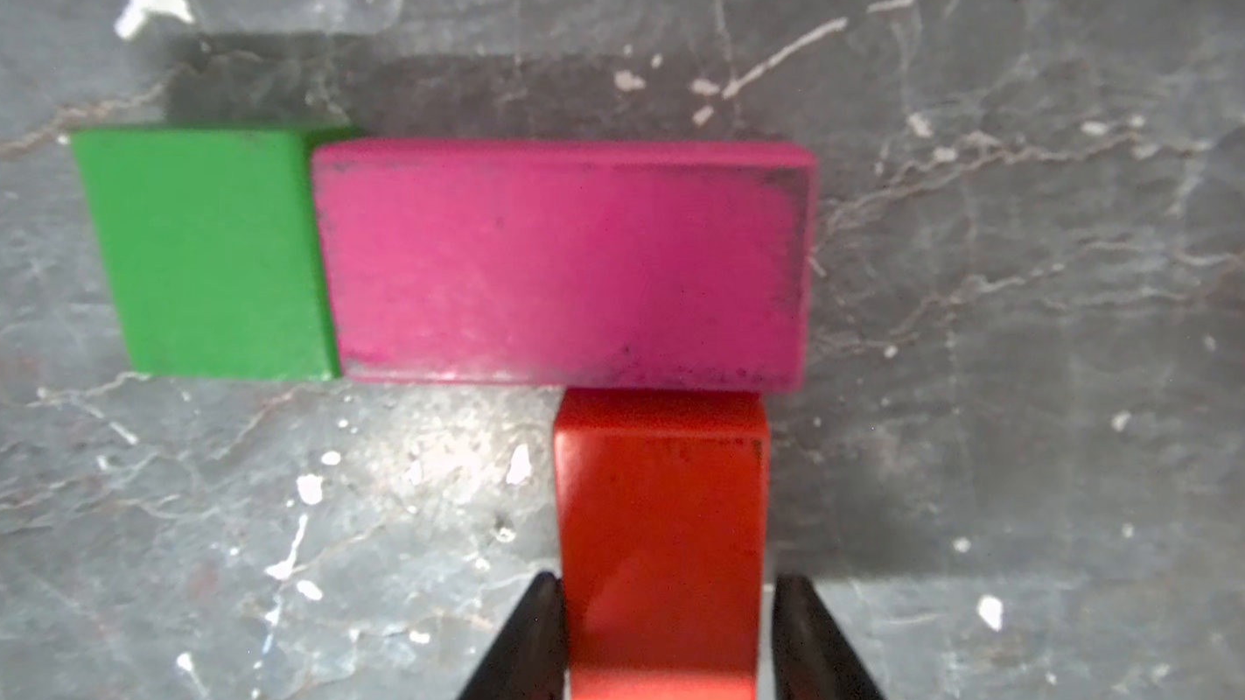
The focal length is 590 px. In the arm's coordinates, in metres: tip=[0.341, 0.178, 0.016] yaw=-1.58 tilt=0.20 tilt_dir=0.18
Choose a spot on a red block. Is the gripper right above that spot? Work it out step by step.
Red block: at (658, 453)
Where the gripper would land: (685, 599)
Error right in the image ≈ -0.003 m
Error up in the image ≈ 0.033 m
Image right, in the arm's axes = (cos(yaw), sin(yaw)) = (cos(-1.58), sin(-1.58)) = (-0.009, -1.000)
Image up, in the arm's axes = (-sin(yaw), cos(yaw)) = (1.000, -0.009)
Move = error right × image right + error up × image up = -0.003 × (-0.009, -1.000) + 0.033 × (1.000, -0.009) = (0.033, 0.003) m
Goal = tip + move = (0.341, 0.178) + (0.033, 0.003) = (0.374, 0.181) m
Length of the move = √(0.033² + 0.003²) = 0.033 m
Lined up (within 0.02 m)? 0.033 ≥ 0.02, so no
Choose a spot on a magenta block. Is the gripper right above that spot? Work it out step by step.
Magenta block: at (553, 264)
Where the gripper would land: (685, 599)
Error right in the image ≈ -0.017 m
Error up in the image ≈ 0.055 m
Image right, in the arm's axes = (cos(yaw), sin(yaw)) = (cos(-1.58), sin(-1.58)) = (-0.009, -1.000)
Image up, in the arm's axes = (-sin(yaw), cos(yaw)) = (1.000, -0.009)
Move = error right × image right + error up × image up = -0.017 × (-0.009, -1.000) + 0.055 × (1.000, -0.009) = (0.055, 0.017) m
Goal = tip + move = (0.341, 0.178) + (0.055, 0.017) = (0.396, 0.195) m
Length of the move = √(0.055² + 0.017²) = 0.058 m
Lined up (within 0.02 m)? 0.058 ≥ 0.02, so no
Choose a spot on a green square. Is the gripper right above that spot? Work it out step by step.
Green square: at (203, 213)
Where the gripper would land: (685, 599)
Error right in the image ≈ -0.060 m
Error up in the image ≈ 0.060 m
Image right, in the arm's axes = (cos(yaw), sin(yaw)) = (cos(-1.58), sin(-1.58)) = (-0.009, -1.000)
Image up, in the arm's axes = (-sin(yaw), cos(yaw)) = (1.000, -0.009)
Move = error right × image right + error up × image up = -0.060 × (-0.009, -1.000) + 0.060 × (1.000, -0.009) = (0.061, 0.059) m
Goal = tip + move = (0.341, 0.178) + (0.061, 0.059) = (0.402, 0.237) m
Length of the move = √(0.061² + 0.059²) = 0.085 m
Lined up (within 0.02 m)? 0.085 ≥ 0.02, so no
